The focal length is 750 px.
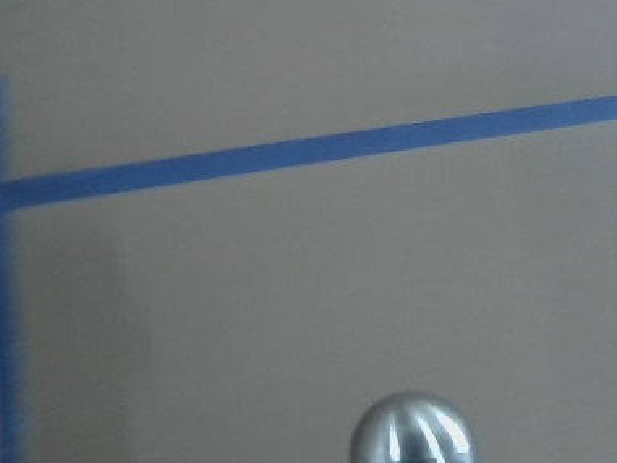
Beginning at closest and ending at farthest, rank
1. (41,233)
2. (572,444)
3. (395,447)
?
1. (395,447)
2. (41,233)
3. (572,444)

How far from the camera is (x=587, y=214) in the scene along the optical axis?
11.84 inches

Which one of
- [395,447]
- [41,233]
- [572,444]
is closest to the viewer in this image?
[395,447]

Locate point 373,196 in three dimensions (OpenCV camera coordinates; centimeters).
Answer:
(2.5, -1.3, 28.9)

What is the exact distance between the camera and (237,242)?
279 mm

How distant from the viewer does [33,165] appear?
27.3 centimetres

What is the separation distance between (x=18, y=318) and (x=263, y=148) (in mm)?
103

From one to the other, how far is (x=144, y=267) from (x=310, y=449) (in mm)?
88

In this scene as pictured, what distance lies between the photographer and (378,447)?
14.5 cm

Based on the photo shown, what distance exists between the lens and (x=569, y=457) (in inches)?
11.42

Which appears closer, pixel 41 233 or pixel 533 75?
pixel 41 233

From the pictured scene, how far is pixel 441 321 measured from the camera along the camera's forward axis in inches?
11.34

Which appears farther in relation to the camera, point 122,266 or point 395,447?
point 122,266

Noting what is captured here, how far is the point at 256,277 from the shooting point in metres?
0.279

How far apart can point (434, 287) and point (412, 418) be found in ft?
0.469

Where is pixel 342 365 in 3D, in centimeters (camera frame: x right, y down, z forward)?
(1.3, 4.9, 28.1)

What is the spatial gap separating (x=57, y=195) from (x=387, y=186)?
120 millimetres

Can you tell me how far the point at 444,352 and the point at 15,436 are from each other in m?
0.153

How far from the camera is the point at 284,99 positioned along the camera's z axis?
0.287 meters

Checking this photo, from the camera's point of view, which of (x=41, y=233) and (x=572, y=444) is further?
(x=572, y=444)

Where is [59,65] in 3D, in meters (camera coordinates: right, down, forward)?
(-0.090, -0.060, 0.277)

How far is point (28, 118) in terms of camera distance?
274mm
